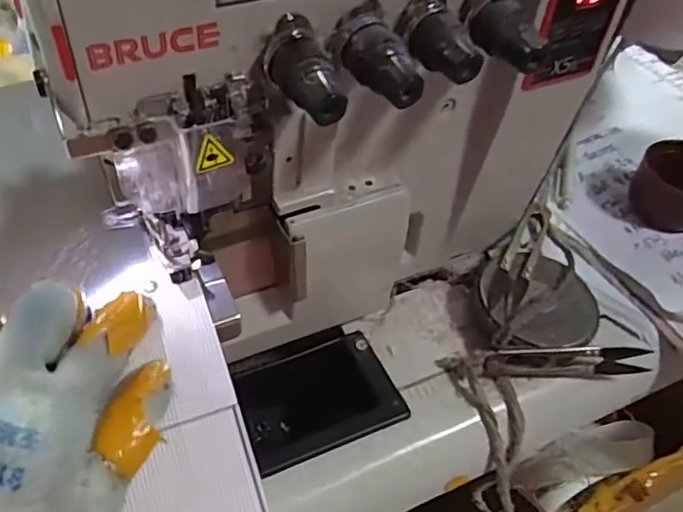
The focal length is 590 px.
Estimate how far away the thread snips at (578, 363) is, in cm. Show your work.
Opposite edges: (483, 367), (650, 368)
Real size ≈ 10.3 cm
Size in pixels = sqrt((650 - 483)^2 + (368 - 367)^2) = 167 px
Depth = focal length * real size / size in pixels = 590 * 10.3 / 167 = 36.4 cm
